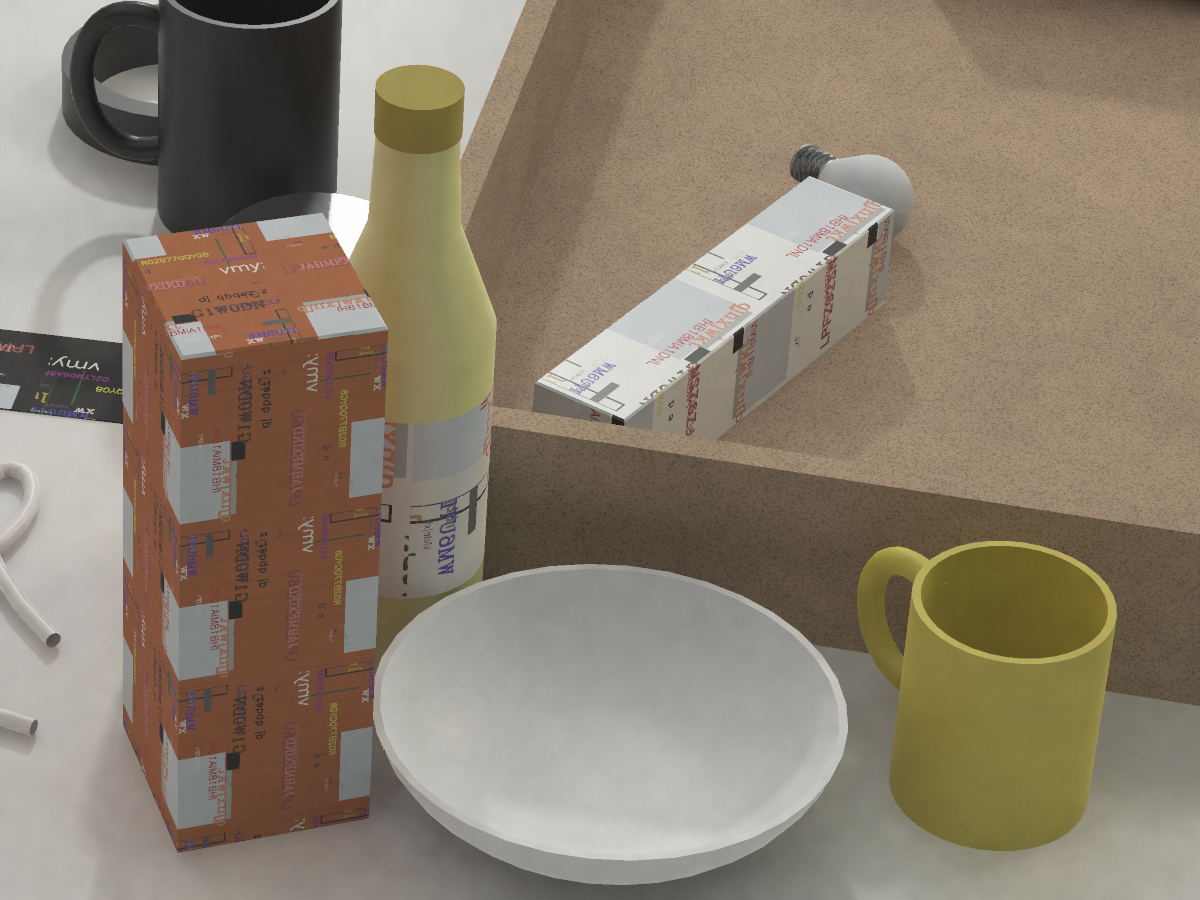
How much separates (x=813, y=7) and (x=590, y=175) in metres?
0.185

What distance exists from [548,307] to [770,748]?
0.992 feet

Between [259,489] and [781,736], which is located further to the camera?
[781,736]

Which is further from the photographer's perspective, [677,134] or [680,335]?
[677,134]

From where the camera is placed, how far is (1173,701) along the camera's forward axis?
163.0cm

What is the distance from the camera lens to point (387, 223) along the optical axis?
4.981ft

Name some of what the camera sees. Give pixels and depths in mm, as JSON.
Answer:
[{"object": "box", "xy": [251, 527], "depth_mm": 1459}]

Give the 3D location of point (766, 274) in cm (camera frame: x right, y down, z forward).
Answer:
(6.5, -6.9, 175.9)

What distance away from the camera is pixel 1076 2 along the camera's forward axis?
2.051 meters

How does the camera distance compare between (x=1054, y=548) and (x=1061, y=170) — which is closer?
(x=1054, y=548)

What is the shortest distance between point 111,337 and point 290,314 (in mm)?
361

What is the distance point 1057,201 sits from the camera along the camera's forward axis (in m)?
1.906

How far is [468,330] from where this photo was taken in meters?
1.537

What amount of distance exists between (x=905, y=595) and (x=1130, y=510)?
0.089 m

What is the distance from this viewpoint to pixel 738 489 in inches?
63.50

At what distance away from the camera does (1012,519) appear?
5.245ft

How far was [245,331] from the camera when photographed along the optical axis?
56.12 inches

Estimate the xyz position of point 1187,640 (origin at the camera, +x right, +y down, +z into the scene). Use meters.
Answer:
(0.211, 0.068, 1.614)
